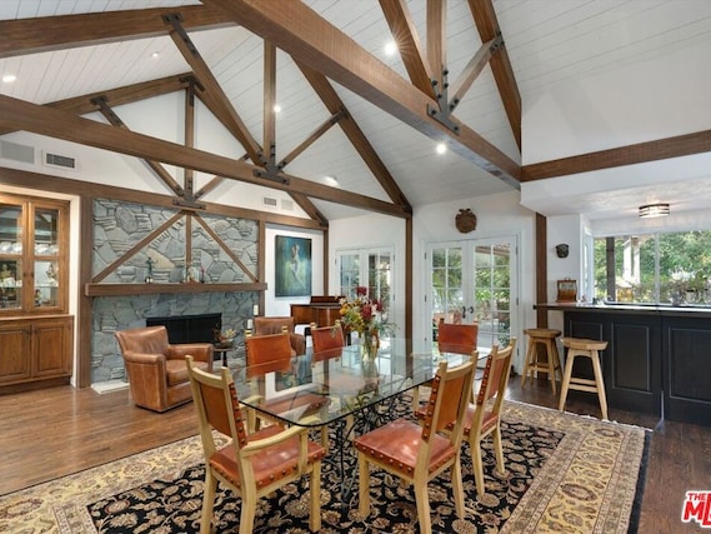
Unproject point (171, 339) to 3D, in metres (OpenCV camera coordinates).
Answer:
(-2.87, 1.13, 5.80)

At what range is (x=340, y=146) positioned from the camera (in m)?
6.44

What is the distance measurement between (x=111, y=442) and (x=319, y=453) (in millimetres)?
2274

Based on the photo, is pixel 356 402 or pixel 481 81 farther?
pixel 481 81

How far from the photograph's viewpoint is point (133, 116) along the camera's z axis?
5395mm

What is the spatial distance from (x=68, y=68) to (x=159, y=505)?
423 centimetres

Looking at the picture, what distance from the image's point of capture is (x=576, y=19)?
147 inches

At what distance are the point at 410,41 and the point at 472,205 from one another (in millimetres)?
3919

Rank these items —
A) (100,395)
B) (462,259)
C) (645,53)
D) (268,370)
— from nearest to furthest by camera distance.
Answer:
(268,370), (645,53), (100,395), (462,259)

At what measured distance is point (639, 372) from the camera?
408 cm

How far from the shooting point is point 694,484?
266cm

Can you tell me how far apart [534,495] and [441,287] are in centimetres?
436

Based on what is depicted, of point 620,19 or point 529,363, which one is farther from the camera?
point 529,363

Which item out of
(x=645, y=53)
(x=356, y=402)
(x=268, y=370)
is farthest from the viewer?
(x=645, y=53)

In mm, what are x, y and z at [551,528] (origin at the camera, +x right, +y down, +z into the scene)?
(1101, 1470, 2166)

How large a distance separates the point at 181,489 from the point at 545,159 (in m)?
4.77

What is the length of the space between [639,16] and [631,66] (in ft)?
1.51

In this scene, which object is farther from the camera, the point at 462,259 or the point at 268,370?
the point at 462,259

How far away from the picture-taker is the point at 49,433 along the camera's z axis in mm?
3386

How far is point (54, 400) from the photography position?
4321mm

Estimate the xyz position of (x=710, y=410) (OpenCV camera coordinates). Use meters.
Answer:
(3.36, 1.36, 3.71)

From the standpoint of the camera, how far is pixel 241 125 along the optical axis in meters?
5.27

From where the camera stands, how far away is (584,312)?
14.3ft
